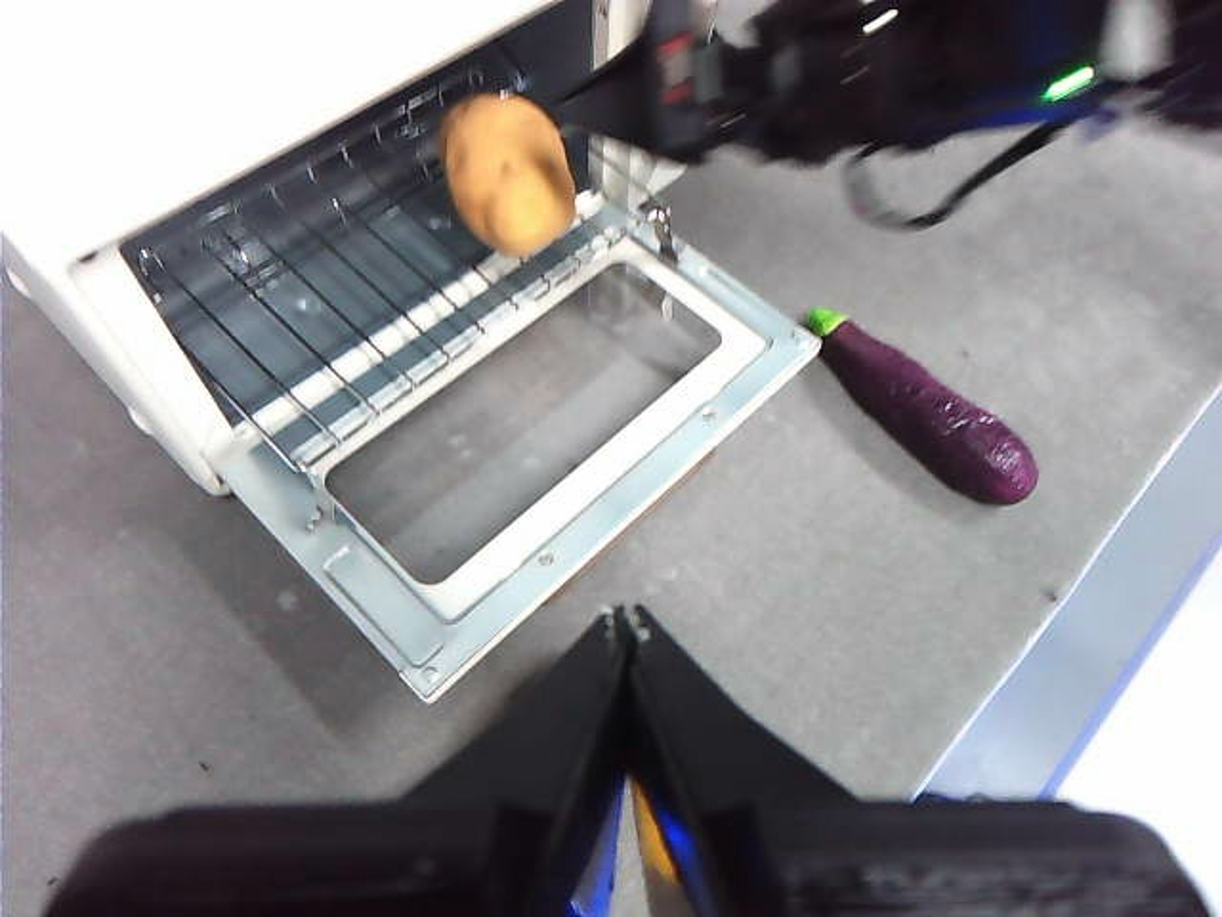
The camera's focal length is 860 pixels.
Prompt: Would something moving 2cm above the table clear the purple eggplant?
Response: No.

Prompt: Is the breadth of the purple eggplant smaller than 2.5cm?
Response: No.

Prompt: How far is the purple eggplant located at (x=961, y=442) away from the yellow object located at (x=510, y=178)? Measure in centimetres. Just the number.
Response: 28

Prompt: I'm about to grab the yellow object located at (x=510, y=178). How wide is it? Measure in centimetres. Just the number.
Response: 6

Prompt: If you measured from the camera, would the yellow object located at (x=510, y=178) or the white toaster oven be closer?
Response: yellow object

